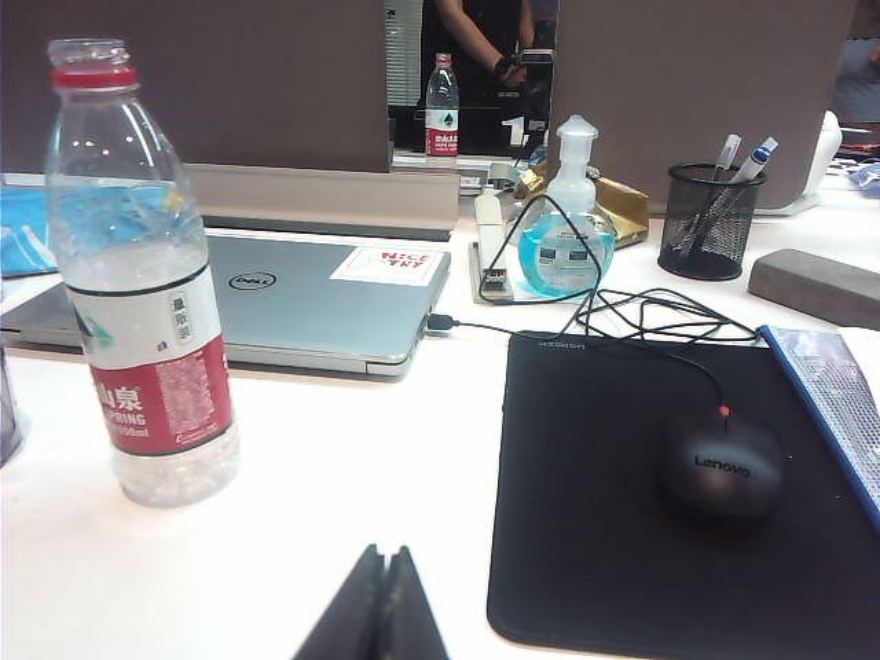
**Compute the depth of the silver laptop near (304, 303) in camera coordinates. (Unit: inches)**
20.2

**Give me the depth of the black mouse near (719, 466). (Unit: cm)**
31.8

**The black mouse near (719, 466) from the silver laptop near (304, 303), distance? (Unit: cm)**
33.5

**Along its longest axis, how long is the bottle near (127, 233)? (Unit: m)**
0.224

